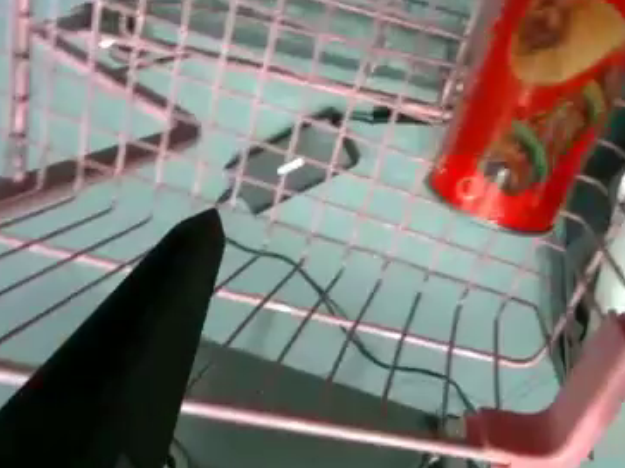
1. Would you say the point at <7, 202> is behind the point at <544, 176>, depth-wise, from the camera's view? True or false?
true
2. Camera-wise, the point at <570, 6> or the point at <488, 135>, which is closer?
the point at <570, 6>
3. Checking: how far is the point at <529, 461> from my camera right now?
0.235 m
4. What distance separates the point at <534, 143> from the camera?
0.227 m
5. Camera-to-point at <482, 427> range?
0.254 m
